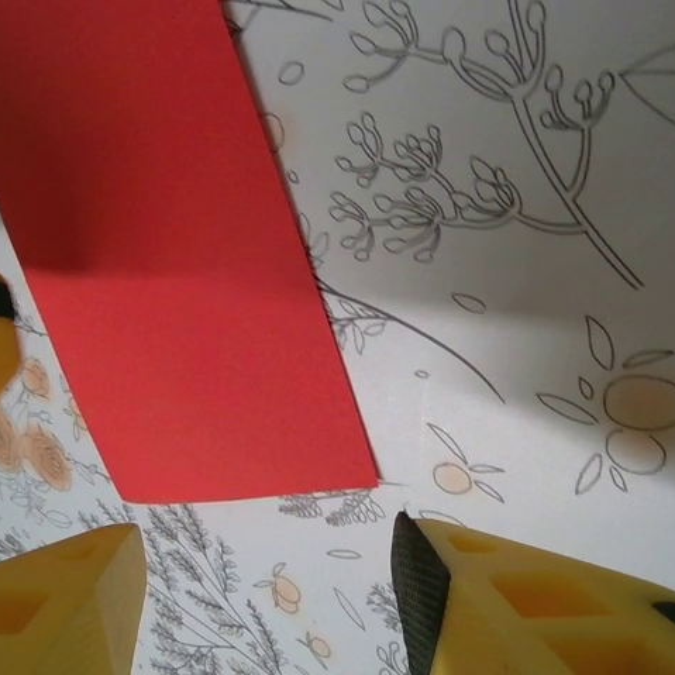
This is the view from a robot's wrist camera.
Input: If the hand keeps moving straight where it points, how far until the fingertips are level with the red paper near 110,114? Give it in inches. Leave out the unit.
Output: 3.6
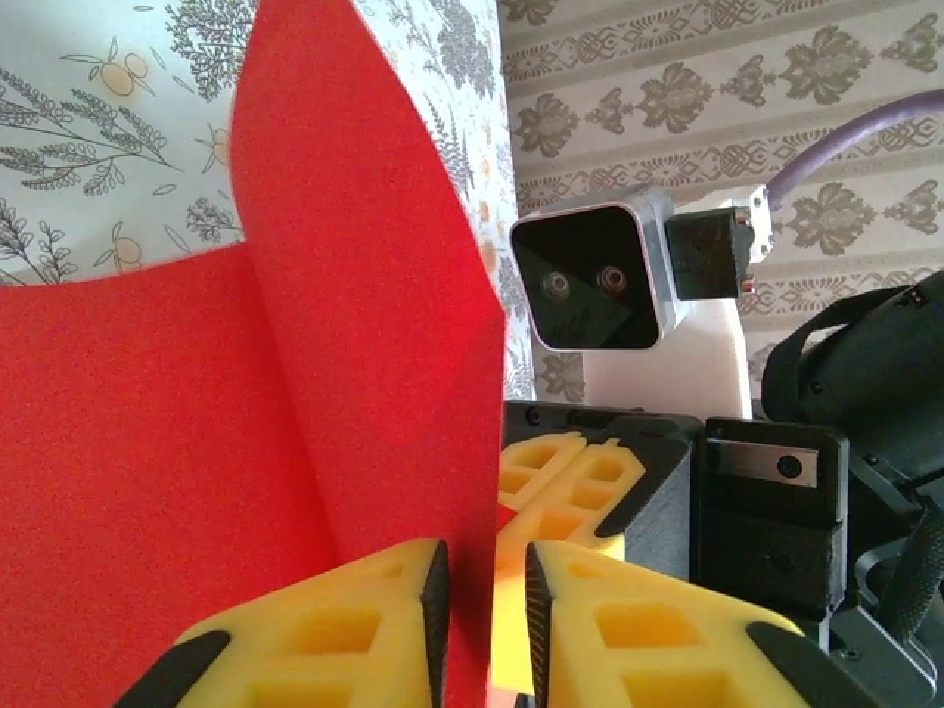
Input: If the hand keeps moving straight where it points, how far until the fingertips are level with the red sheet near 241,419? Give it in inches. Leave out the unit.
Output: 4.1
